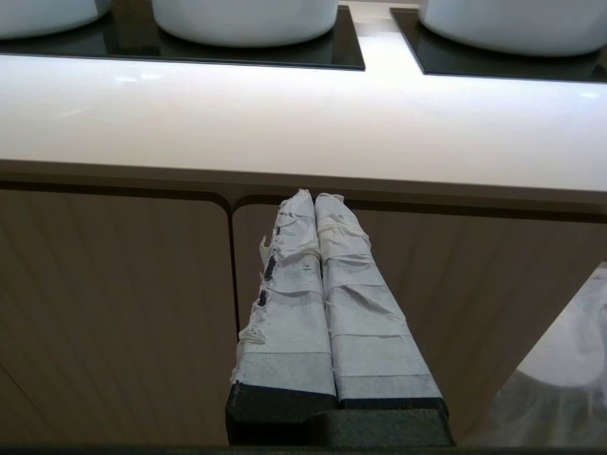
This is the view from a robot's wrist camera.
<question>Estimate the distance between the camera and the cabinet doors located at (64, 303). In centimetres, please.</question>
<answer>53.3</answer>
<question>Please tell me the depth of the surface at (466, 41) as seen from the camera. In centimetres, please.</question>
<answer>70.1</answer>
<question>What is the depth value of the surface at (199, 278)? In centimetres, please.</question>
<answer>49.6</answer>
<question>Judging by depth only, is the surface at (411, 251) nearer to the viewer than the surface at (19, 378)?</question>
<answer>Yes</answer>
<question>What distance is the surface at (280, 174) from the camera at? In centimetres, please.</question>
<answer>40.0</answer>
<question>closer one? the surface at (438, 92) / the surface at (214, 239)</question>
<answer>surface at (214, 239)</answer>
